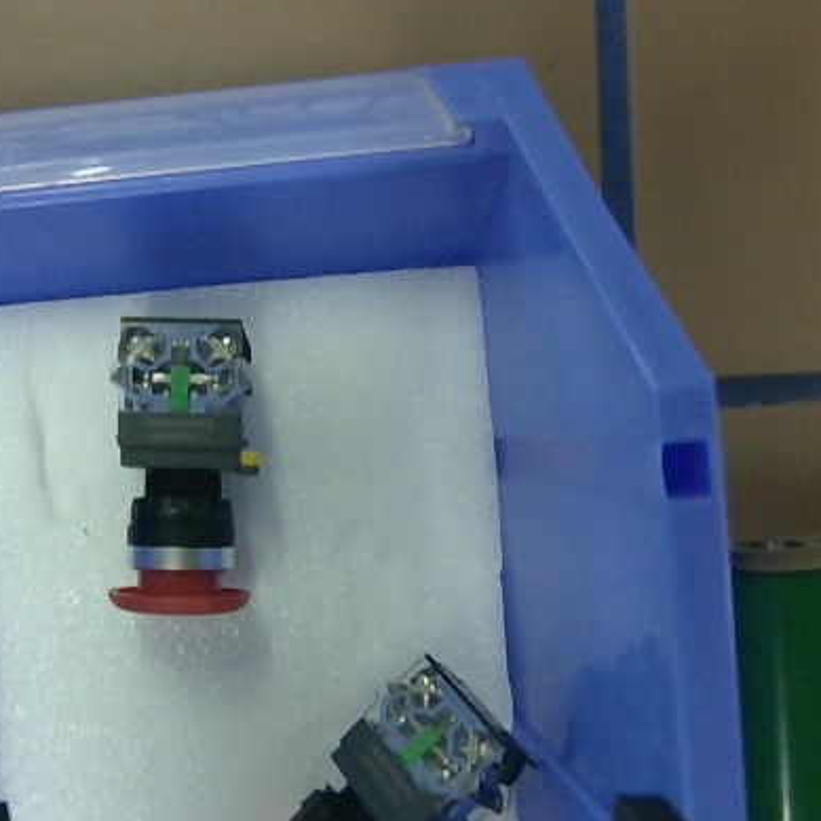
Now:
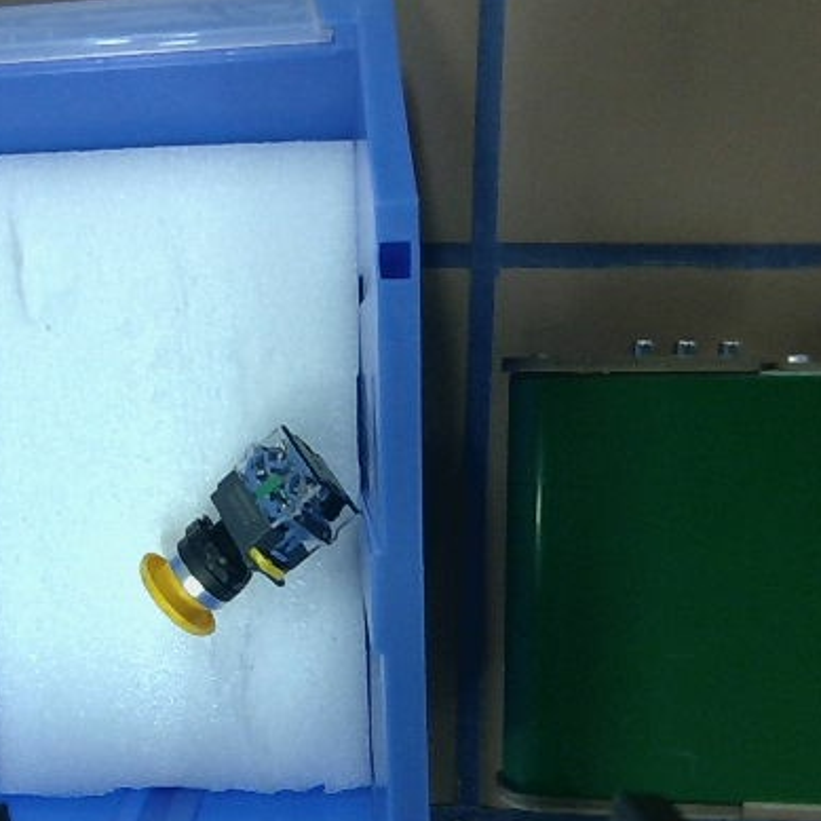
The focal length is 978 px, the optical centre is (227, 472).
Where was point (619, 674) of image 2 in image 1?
out of view
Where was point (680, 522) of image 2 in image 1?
out of view
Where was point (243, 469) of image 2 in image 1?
[376, 718]
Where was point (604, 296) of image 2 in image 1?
[783, 441]
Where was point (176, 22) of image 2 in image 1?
[259, 127]
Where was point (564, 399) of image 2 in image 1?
out of view
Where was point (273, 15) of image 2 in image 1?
[390, 114]
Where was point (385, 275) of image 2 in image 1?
[671, 491]
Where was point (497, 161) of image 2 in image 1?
hidden
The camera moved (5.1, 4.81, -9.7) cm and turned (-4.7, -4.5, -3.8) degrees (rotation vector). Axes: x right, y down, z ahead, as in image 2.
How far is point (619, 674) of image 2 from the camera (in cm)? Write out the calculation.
In image 1: out of view, so can't triangulate
Depth ≈ 33.7 cm
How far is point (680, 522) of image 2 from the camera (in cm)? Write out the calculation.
In image 1: out of view, so can't triangulate
Depth ≈ 32.9 cm
